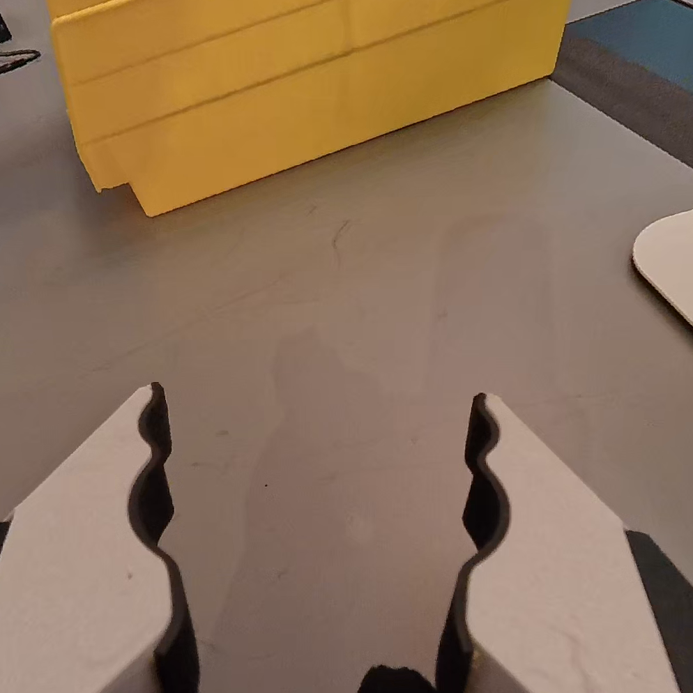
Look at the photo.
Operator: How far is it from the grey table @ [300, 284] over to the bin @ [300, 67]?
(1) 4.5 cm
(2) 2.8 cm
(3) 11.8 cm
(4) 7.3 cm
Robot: (3) 11.8 cm
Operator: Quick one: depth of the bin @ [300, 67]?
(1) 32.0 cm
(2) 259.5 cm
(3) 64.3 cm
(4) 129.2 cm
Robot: (1) 32.0 cm
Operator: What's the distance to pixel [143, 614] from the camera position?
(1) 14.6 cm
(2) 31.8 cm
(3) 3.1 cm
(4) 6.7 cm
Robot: (4) 6.7 cm
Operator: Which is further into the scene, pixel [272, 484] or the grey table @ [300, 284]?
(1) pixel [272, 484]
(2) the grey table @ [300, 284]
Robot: (2) the grey table @ [300, 284]
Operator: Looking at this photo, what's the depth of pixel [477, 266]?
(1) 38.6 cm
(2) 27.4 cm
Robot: (2) 27.4 cm
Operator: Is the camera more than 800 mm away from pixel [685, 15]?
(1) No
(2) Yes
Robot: (1) No
